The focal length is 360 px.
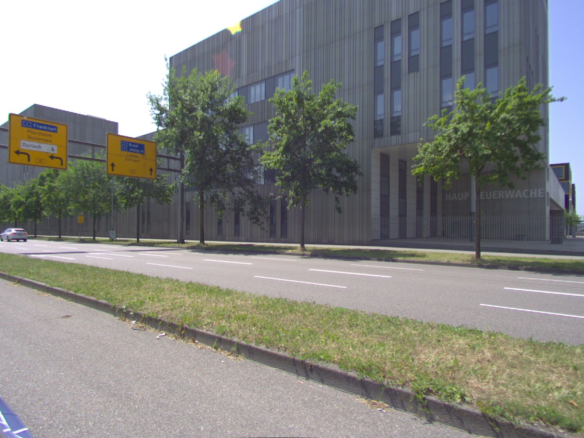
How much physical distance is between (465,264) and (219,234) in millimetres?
26737

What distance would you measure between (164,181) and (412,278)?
30.8 meters

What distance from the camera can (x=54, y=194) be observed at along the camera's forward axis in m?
46.8

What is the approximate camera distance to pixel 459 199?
40.6m

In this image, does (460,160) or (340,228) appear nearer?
(460,160)

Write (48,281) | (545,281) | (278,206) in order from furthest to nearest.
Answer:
(278,206)
(545,281)
(48,281)

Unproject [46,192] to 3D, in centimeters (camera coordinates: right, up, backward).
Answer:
(-3216, 332, -4652)

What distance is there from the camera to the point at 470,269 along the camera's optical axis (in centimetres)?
1447

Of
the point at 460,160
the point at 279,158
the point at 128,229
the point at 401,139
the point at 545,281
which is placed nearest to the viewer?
the point at 545,281

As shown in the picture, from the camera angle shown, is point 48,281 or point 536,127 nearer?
point 48,281

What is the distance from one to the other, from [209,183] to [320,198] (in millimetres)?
9344

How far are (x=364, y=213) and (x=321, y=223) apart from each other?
13.1 feet

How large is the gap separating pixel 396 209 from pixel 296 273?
21.1 metres

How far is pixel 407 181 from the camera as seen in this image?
108 ft

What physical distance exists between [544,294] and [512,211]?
33.6 metres

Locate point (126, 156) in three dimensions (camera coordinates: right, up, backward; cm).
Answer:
(-1246, 460, -2703)

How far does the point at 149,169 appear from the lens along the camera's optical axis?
28.5 meters

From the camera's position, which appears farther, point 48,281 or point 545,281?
point 545,281

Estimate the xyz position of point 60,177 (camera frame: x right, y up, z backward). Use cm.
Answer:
(-2630, 452, -4053)

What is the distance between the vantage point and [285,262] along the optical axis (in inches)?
666

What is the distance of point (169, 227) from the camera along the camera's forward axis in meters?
43.5

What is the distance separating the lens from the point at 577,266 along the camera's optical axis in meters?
13.9

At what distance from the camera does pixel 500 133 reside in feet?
49.5
